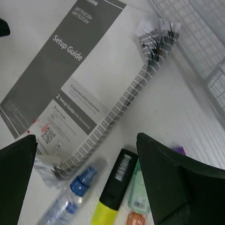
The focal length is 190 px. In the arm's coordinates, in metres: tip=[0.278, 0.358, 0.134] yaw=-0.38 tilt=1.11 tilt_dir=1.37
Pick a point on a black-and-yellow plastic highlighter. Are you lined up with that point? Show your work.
Black-and-yellow plastic highlighter: at (113, 188)
Going straight down, the gripper lands at: (116, 143)
Gap right in the picture ~ -0.004 m
Gap up in the picture ~ -0.055 m
Picture right, in the arm's axes = (cos(yaw), sin(yaw)) = (cos(-0.38), sin(-0.38)) = (0.929, -0.371)
Picture up, in the arm's axes = (-sin(yaw), cos(yaw)) = (0.371, 0.929)
Move = gap right * picture right + gap up * picture up = -0.004 * (0.929, -0.371) + (-0.055) * (0.371, 0.929) = (-0.024, -0.050) m
New position = tip + move = (0.278, 0.358) + (-0.024, -0.050) = (0.254, 0.308) m
Distance to move = sqrt((-0.024)**2 + (-0.050)**2) = 0.055 m
Lined up (within 0.02 m)? 0.055 >= 0.02, so no
